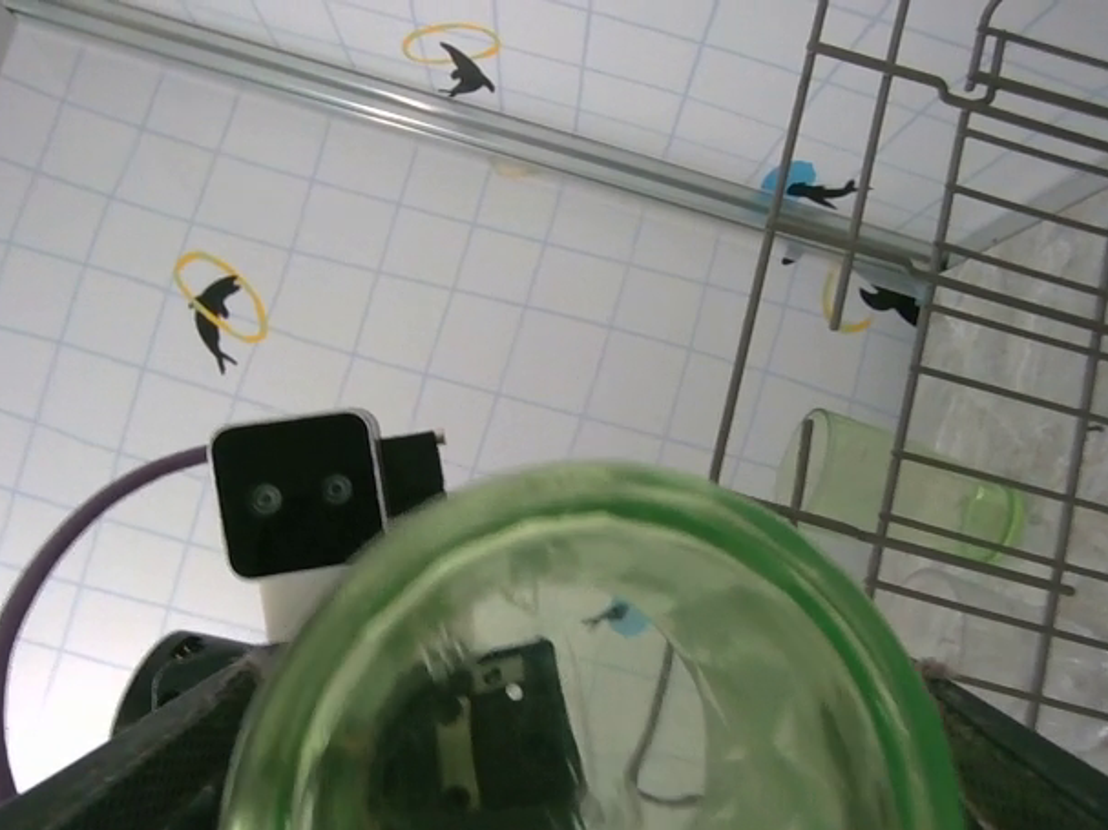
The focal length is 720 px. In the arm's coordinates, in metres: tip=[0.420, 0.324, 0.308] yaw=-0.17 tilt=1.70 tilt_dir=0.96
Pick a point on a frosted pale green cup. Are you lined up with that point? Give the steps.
Frosted pale green cup: at (847, 469)
Spot straight below the gripper: (735, 749)
Offset right in the picture ~ 0.067 m
Offset up in the picture ~ 0.352 m
Picture right, in the arm's axes = (cos(yaw), sin(yaw)) = (cos(-0.17), sin(-0.17)) = (0.986, -0.169)
Picture up, in the arm's axes = (-sin(yaw), cos(yaw)) = (0.169, 0.986)
Move = offset right * picture right + offset up * picture up = 0.067 * (0.986, -0.169) + 0.352 * (0.169, 0.986) = (0.126, 0.336) m
New position = tip + move = (0.420, 0.324) + (0.126, 0.336) = (0.546, 0.660) m
Distance to move = sqrt(0.126**2 + 0.336**2) = 0.359 m
Lined up (within 0.02 m)? 0.359 >= 0.02, so no
